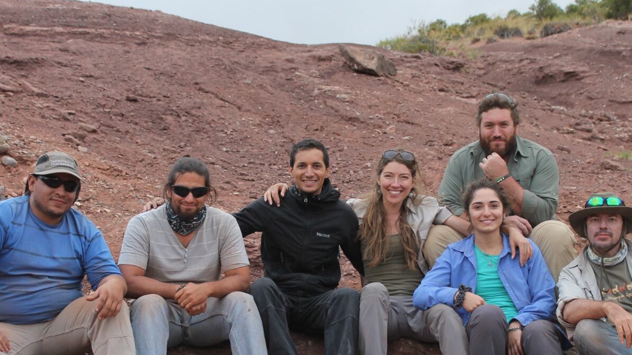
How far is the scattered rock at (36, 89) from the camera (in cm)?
943.8
